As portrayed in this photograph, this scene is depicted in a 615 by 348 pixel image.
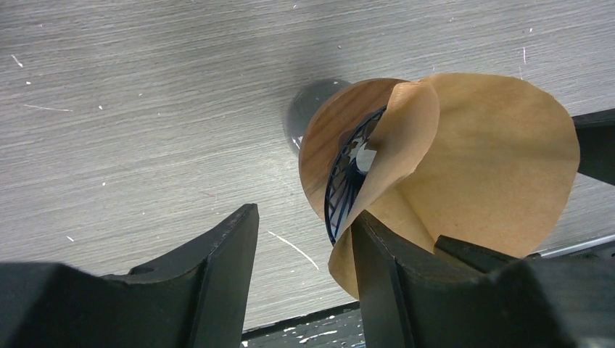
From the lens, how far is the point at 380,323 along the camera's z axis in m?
0.088

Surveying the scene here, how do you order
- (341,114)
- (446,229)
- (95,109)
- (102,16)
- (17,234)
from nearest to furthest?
(446,229) < (341,114) < (102,16) < (95,109) < (17,234)

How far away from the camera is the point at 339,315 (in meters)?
0.404

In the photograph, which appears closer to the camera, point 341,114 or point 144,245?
point 341,114

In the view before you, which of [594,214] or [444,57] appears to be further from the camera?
[594,214]

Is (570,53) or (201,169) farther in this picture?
(570,53)

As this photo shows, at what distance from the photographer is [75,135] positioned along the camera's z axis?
0.924ft

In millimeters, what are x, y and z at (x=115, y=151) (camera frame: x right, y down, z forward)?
(-180, -23, 292)

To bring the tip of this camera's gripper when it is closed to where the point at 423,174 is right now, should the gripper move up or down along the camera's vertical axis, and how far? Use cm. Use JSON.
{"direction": "up", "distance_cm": 1.9}

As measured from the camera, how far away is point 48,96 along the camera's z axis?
26.8 cm

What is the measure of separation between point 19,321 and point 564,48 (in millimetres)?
467

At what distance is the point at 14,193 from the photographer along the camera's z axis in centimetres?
28.8

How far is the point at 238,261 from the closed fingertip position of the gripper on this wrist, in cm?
4.8

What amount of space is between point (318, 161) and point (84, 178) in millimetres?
246

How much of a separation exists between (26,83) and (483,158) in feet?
1.135

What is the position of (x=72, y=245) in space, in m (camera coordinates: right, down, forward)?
(-0.238, 0.070, 0.313)

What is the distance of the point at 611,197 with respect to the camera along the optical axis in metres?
0.424

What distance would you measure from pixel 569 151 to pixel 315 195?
0.392 ft

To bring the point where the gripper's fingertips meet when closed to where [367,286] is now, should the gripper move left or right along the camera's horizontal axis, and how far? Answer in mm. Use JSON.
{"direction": "right", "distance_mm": 23}

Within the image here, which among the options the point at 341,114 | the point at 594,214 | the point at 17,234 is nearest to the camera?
the point at 341,114

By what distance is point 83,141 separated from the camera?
0.284 metres

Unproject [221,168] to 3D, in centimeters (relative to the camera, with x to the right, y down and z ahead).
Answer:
(-8.6, -0.8, 31.6)

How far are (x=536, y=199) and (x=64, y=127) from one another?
350mm

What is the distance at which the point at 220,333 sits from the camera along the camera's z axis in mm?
86

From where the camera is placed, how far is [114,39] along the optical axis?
0.263m

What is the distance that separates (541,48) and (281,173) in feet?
1.026

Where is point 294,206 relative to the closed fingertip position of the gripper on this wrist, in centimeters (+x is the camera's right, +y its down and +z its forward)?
(-1.1, 1.5, 19.4)
